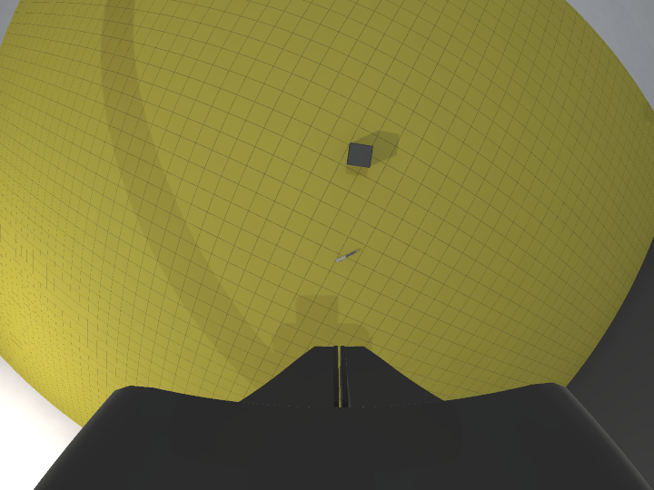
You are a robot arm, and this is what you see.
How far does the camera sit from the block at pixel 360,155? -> 26.1 centimeters
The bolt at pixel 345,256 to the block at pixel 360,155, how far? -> 10.5 centimeters
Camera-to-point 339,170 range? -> 28.6 centimeters
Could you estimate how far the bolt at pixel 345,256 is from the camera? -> 30.7 centimeters
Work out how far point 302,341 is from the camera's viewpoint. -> 34.1 centimeters
